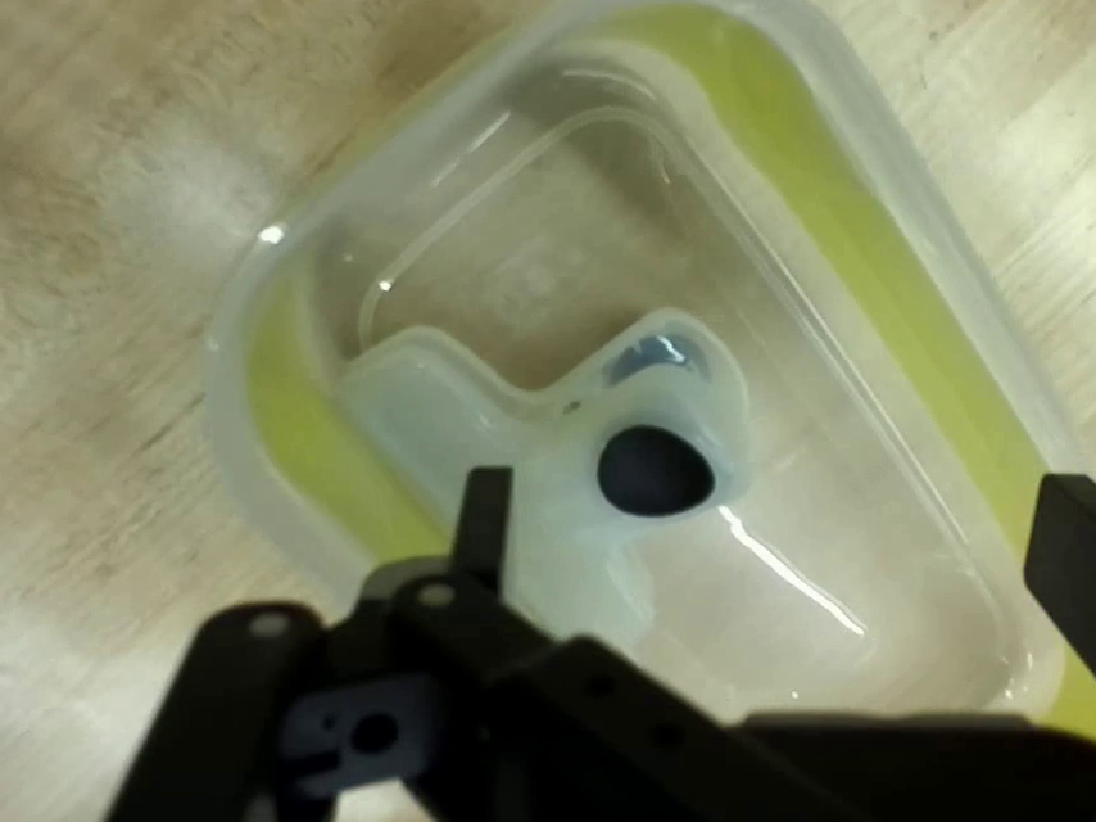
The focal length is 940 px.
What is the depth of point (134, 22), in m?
0.176
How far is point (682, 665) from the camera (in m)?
0.248
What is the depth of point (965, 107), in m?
0.214
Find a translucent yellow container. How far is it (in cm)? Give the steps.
Pixel: (639, 245)
Edges: (217, 313), (1029, 357)
Size in the image = √((1029 − 217)² + (357 − 313)²) = 813 px
True size ≈ 19.0 cm
Distance = focal length × true size ÷ size in the image = 940 × 19.0 ÷ 813 = 22.0 cm
